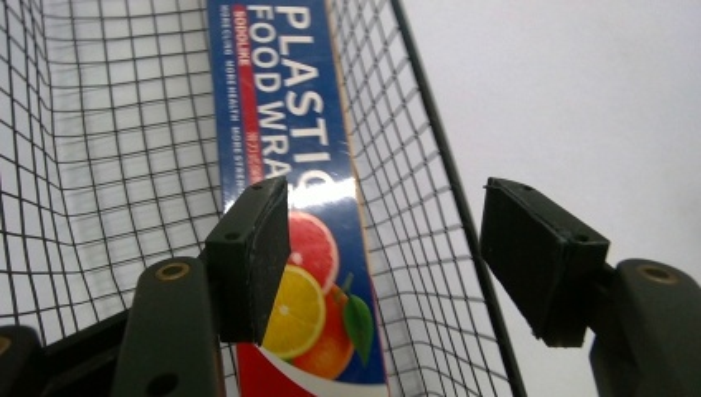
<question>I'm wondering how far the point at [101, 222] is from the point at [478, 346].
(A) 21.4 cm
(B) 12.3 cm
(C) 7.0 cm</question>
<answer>(A) 21.4 cm</answer>
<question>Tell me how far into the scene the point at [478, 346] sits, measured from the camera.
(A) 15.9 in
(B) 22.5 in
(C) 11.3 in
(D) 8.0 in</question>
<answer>(D) 8.0 in</answer>
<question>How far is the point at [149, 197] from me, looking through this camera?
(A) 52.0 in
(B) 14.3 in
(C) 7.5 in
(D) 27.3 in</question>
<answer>(C) 7.5 in</answer>
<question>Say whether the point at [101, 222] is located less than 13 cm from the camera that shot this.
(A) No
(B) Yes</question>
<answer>(A) No</answer>
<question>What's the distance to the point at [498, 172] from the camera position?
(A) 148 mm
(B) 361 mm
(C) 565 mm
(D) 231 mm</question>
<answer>(D) 231 mm</answer>
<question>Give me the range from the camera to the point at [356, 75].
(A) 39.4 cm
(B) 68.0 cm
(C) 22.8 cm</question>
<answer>(C) 22.8 cm</answer>
